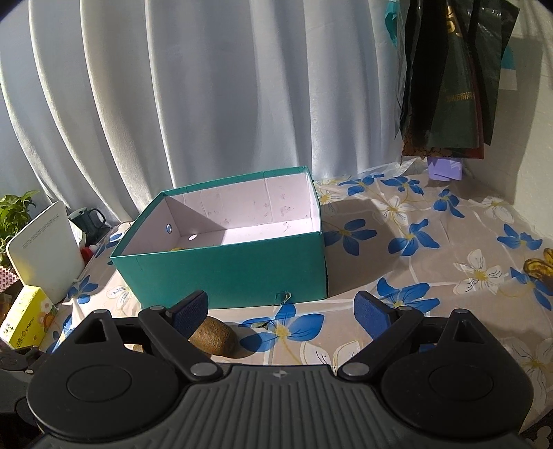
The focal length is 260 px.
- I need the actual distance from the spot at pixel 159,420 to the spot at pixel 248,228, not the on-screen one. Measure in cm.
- 47.2 centimeters
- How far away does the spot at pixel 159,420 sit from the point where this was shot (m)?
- 0.037 meters
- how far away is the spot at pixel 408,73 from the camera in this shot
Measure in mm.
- 299 millimeters
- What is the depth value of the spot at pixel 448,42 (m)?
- 0.238 meters
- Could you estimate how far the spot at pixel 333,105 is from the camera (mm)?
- 524 millimeters
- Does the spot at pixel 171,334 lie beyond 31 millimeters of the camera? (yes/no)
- yes
